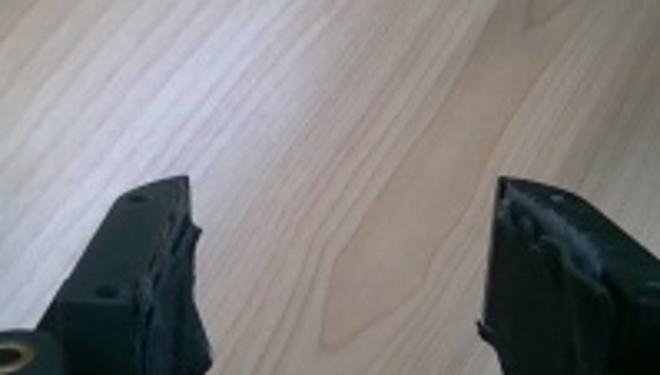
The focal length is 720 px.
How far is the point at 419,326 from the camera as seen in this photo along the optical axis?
187 mm

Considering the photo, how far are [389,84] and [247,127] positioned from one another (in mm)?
46

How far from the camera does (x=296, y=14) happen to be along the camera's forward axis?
0.215 metres

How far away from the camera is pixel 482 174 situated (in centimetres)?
21.1

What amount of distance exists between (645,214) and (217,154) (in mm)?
128

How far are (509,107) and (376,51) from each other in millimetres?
44

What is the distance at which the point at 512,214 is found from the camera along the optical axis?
0.331 ft

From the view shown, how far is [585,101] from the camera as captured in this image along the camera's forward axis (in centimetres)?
23.2

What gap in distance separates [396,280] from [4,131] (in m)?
0.107

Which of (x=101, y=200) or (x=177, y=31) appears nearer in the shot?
(x=101, y=200)

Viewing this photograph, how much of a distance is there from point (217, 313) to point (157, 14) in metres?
0.087

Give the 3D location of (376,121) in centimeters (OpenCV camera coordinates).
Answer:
(1.3, -1.9, 20.8)

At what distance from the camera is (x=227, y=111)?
0.196 metres

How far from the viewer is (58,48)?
0.621 feet

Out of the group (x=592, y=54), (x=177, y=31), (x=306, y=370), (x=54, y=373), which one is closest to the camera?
(x=54, y=373)

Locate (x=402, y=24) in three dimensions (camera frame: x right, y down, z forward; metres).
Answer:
(0.022, -0.049, 0.224)

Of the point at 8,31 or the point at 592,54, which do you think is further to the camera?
the point at 592,54

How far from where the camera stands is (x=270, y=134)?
197 mm

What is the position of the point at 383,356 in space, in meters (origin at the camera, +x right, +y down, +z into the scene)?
(0.013, 0.043, 0.181)

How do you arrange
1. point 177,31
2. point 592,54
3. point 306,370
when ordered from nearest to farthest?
point 306,370 → point 177,31 → point 592,54

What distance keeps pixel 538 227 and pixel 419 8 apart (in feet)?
0.482

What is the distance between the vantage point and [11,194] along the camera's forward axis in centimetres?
17.0

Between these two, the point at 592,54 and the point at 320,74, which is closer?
the point at 320,74
